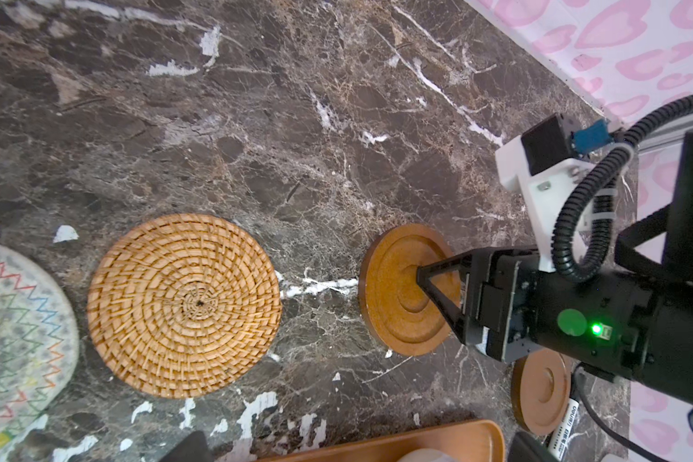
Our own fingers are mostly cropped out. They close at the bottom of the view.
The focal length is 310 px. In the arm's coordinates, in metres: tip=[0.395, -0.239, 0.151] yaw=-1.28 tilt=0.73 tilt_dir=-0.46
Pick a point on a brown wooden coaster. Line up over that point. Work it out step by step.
Brown wooden coaster: pixel (402, 318)
Spot straight below the gripper: (254, 360)
Offset right in the image ≈ 0.123 m
Offset up in the image ≈ 0.021 m
Image right, in the arm's axes = (cos(yaw), sin(yaw)) = (cos(-1.28), sin(-1.28)) = (0.287, -0.958)
Image up, in the arm's axes = (-sin(yaw), cos(yaw)) = (0.958, 0.287)
Move = offset right × image right + offset up × image up = 0.123 × (0.287, -0.958) + 0.021 × (0.958, 0.287) = (0.055, -0.112) m
Goal = tip + move = (0.395, -0.239) + (0.055, -0.112) = (0.450, -0.351) m
Distance to move = √(0.055² + (-0.112)²) = 0.125 m
Lined up already (within 0.02 m)? 0.125 ≥ 0.02, so no
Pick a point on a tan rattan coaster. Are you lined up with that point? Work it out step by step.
Tan rattan coaster: pixel (182, 298)
Spot straight below the gripper: (254, 360)
Offset right in the image ≈ -0.042 m
Offset up in the image ≈ 0.041 m
Image right, in the arm's axes = (cos(yaw), sin(yaw)) = (cos(-1.28), sin(-1.28)) = (0.287, -0.958)
Image up, in the arm's axes = (-sin(yaw), cos(yaw)) = (0.958, 0.287)
Move = offset right × image right + offset up × image up = -0.042 × (0.287, -0.958) + 0.041 × (0.958, 0.287) = (0.027, 0.052) m
Goal = tip + move = (0.395, -0.239) + (0.027, 0.052) = (0.422, -0.187) m
Distance to move = √(0.027² + 0.052²) = 0.059 m
Lined up (within 0.02 m)? 0.059 ≥ 0.02, so no
